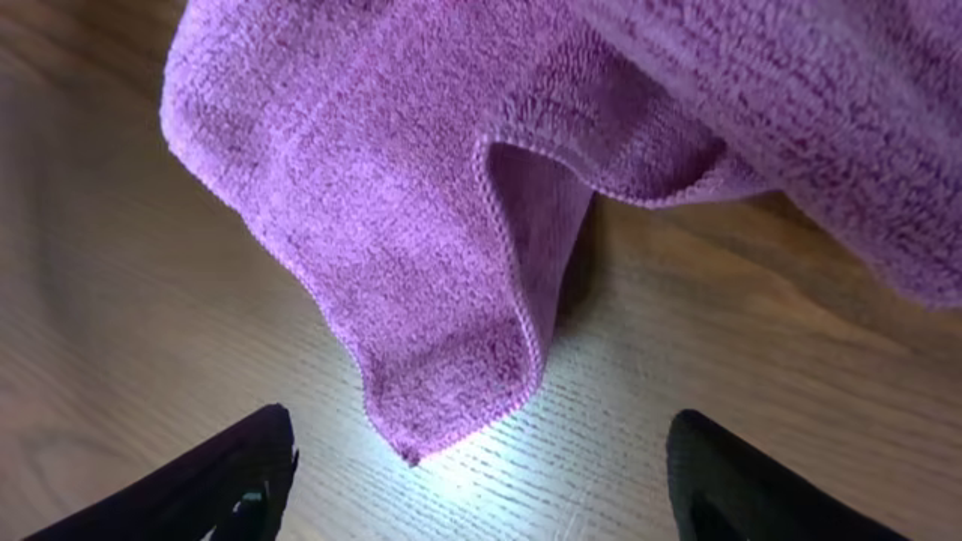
what's the forward distance to the cloth at x=406, y=129 from the fingertips along the tool axis
(in centimetres) Leave out the unit.
9.7

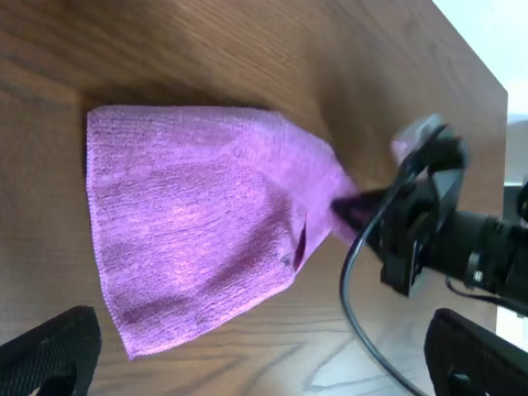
what's the forward distance to the cloth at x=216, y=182 from the fingertips along the tool axis
(in centimetres) Leave out the unit.
20.0

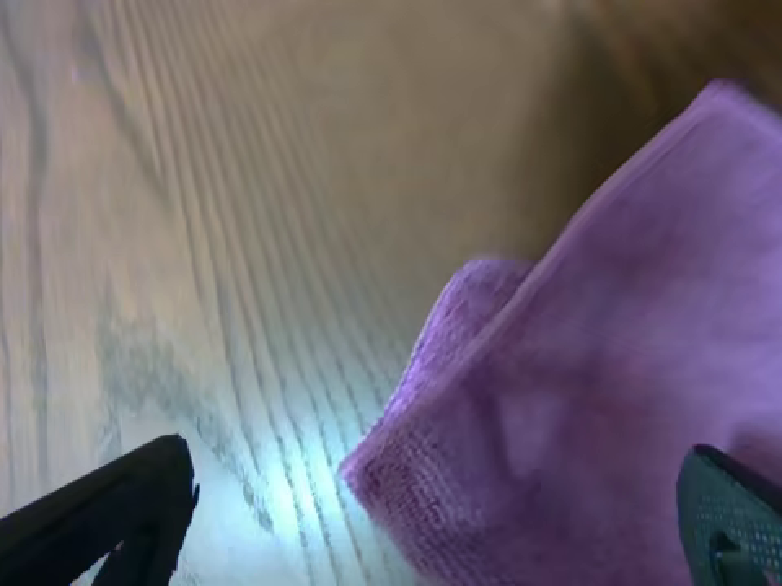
what's the forward distance to the cloth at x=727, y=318 from the fingertips along the tool axis
(in centimetres) Leave out the unit.
5.7

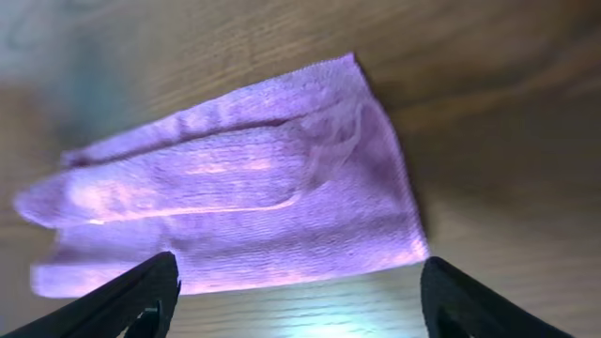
what's the forward distance to the cloth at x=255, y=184 from the fingertips along the tool axis
(in centimetres) Leave out the unit.
10.0

